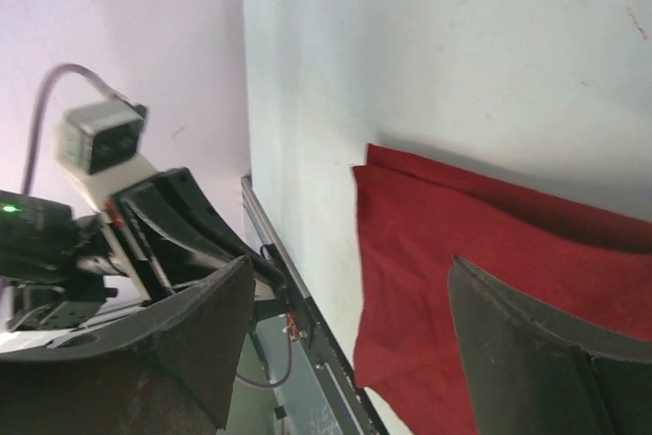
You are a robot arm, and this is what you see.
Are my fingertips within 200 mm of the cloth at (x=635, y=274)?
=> Yes
